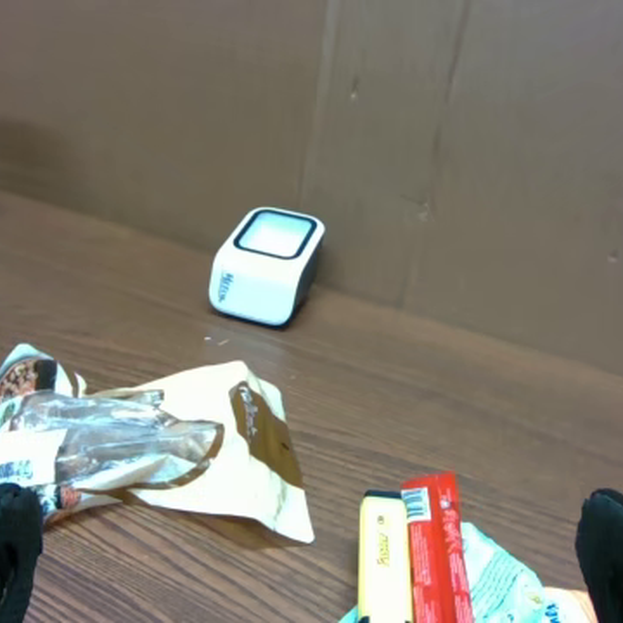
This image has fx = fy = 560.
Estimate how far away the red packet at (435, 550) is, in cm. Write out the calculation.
True size ≈ 2.7 cm
Edges: (410, 553), (461, 547)
Size in the image = √((461 − 410)² + (553 − 547)²) = 51 px
Depth = focal length × true size / size in the image = 560 × 2.7 / 51 = 29.6 cm
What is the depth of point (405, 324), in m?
0.62
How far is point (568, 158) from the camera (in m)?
0.53
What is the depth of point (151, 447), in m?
0.34
